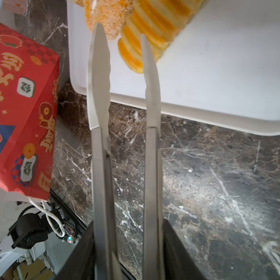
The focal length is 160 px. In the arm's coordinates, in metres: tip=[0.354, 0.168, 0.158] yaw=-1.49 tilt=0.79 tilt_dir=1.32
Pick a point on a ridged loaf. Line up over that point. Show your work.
Ridged loaf: at (150, 29)
Where the gripper would land: (207, 160)
Offset right in the picture ≈ -0.060 m
Offset up in the picture ≈ 0.140 m
Picture right, in the arm's axes = (cos(yaw), sin(yaw)) = (cos(-1.49), sin(-1.49)) = (0.081, -0.997)
Picture up, in the arm's axes = (-sin(yaw), cos(yaw)) = (0.997, 0.081)
Move = offset right × picture right + offset up × picture up = -0.060 × (0.081, -0.997) + 0.140 × (0.997, 0.081) = (0.135, 0.071) m
New position = tip + move = (0.354, 0.168) + (0.135, 0.071) = (0.489, 0.239) m
Length of the move = √(0.135² + 0.071²) = 0.153 m
Lined up before the move (within 0.02 m)? 0.153 ≥ 0.02, so no
